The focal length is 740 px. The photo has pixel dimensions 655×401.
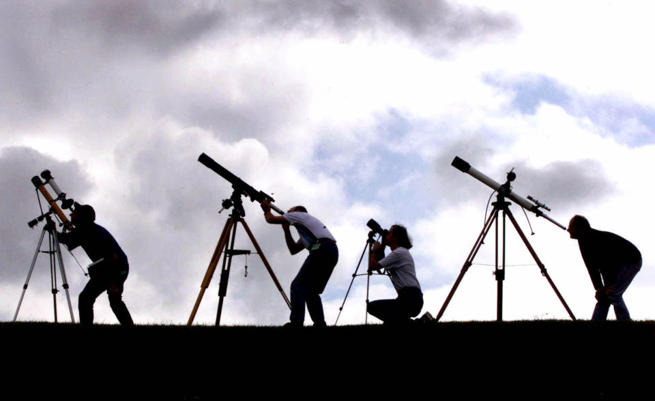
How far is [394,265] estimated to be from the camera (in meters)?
11.5

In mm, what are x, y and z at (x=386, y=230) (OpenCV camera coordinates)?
(1041, 535, 13000)

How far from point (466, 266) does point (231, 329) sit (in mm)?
4887

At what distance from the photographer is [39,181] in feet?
48.9

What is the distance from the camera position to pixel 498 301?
1320 centimetres

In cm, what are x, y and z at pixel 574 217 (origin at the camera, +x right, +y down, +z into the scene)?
(419, 29, 1249)

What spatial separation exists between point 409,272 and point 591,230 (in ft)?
10.8

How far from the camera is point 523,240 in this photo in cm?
1328

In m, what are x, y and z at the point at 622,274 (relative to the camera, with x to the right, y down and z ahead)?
(4.77, 1.20, 11.91)

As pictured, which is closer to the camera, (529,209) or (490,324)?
(490,324)

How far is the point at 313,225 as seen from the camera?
11586 mm

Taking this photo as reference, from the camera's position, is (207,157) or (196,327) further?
(207,157)

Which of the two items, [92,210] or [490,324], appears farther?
[92,210]

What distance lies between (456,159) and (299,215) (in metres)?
3.97

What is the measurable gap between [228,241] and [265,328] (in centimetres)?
324

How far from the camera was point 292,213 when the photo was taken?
38.2 feet

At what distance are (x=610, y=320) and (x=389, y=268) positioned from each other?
341 cm

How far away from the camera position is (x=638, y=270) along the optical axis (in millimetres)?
12031

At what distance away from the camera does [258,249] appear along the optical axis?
13078 mm

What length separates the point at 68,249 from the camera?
1239 centimetres

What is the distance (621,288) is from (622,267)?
0.34m
